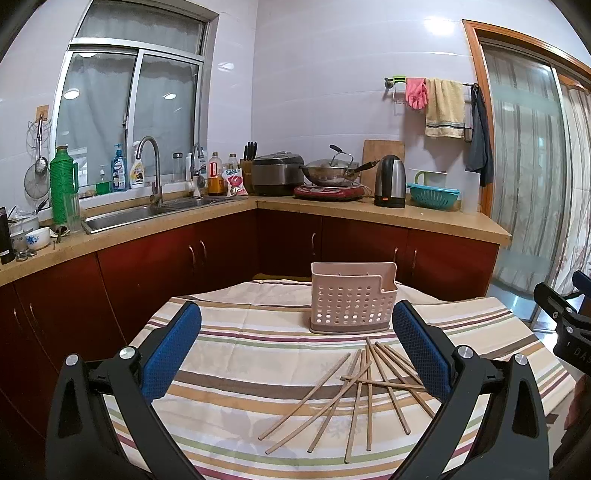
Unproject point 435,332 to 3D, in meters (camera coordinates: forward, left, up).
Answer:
(0.078, -0.058, -0.039)

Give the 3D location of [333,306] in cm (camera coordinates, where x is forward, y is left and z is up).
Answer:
(44.9, -7.7, -13.4)

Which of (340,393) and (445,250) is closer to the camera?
(340,393)

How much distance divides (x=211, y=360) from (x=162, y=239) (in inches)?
20.14

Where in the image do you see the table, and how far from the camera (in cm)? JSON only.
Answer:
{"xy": [237, 353], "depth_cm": 40.7}

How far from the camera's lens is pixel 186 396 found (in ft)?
0.947

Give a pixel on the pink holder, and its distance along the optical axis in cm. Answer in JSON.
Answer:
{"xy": [352, 302], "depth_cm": 44.2}

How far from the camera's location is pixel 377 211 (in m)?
0.841

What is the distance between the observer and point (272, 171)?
1190mm

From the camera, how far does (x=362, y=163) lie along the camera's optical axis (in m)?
1.323

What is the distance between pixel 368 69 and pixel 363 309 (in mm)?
1439

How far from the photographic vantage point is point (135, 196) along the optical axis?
3.460 feet

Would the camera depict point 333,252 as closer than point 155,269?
No

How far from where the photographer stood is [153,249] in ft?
2.270

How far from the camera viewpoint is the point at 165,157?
1.333m

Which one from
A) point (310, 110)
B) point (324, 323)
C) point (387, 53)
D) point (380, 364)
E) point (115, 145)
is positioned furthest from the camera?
point (310, 110)

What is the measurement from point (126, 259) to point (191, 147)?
3.837ft

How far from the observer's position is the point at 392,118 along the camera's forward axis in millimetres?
1158

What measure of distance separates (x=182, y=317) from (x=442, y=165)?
140.1 cm
